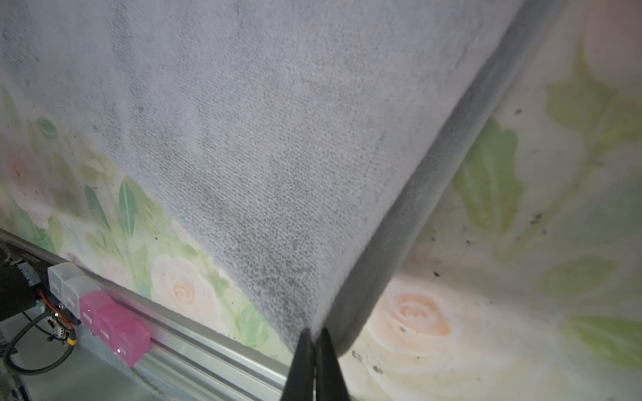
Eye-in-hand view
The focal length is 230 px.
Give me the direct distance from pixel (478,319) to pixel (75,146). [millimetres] approx. 347 mm
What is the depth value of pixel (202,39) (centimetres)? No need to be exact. approx. 12 cm
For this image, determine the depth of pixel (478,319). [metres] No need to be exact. approx. 0.12 m
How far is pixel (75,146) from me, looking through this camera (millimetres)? approx. 214 mm
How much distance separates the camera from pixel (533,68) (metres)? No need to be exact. approx. 0.09 m
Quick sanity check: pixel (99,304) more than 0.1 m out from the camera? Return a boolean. true
